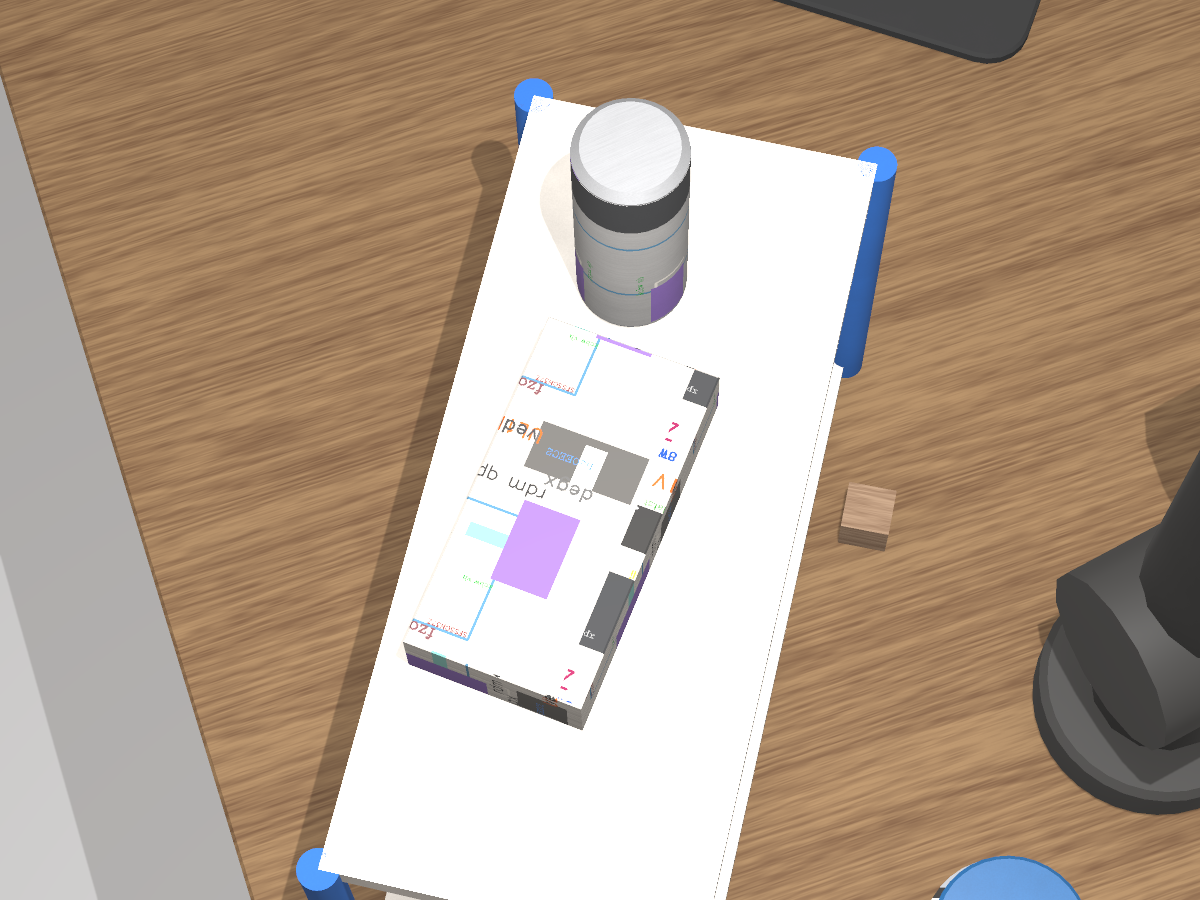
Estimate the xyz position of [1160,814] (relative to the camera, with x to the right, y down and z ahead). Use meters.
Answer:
(0.297, 0.193, 1.468)

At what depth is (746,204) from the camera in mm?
1347

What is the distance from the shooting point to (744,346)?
1.318 metres

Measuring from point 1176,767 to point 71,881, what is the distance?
120.0cm

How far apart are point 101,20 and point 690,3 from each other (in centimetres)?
35.5

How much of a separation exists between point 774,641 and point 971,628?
11.0 cm

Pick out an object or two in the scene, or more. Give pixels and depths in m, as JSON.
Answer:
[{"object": "can", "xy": [631, 210], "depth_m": 1.206}, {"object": "block", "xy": [867, 516], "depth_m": 1.510}]

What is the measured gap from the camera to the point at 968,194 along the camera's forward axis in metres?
1.614

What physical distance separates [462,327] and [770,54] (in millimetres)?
253

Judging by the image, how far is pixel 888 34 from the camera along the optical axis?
1.651 meters

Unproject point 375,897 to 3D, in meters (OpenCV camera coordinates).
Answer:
(-0.119, 0.236, 1.461)

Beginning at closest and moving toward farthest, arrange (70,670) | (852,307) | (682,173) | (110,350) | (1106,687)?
(682,173) → (1106,687) → (852,307) → (110,350) → (70,670)

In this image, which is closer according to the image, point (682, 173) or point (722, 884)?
point (682, 173)

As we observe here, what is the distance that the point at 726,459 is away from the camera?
129.6 cm

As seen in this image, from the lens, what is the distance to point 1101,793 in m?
1.461

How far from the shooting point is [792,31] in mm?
1657

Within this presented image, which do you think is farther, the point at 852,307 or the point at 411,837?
the point at 852,307

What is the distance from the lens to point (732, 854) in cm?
145.3
